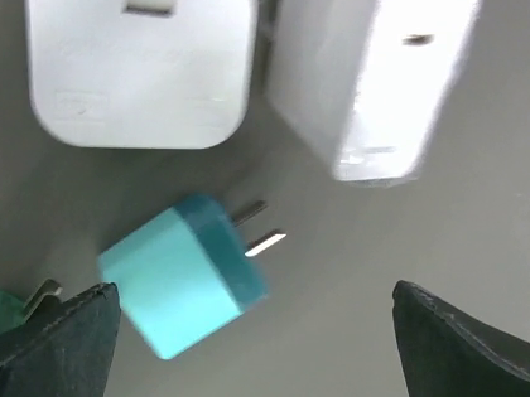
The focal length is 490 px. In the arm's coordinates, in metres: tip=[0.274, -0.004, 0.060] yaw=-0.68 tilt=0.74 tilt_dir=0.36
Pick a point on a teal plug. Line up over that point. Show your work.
Teal plug: at (183, 275)
Going straight down, the gripper lands at: (227, 272)
Error right in the image ~ -0.015 m
Error up in the image ~ 0.002 m
Image right, in the arm's axes = (cos(yaw), sin(yaw)) = (cos(-0.68), sin(-0.68)) = (0.778, -0.629)
Image up, in the arm's axes = (-sin(yaw), cos(yaw)) = (0.629, 0.778)
Move = error right * image right + error up * image up = -0.015 * (0.778, -0.629) + 0.002 * (0.629, 0.778) = (-0.010, 0.011) m
New position = tip + move = (0.274, -0.004) + (-0.010, 0.011) = (0.264, 0.007) m
Length of the move = sqrt((-0.010)**2 + 0.011**2) = 0.015 m
Lined up before the move (within 0.02 m)? 0.015 < 0.02, so yes
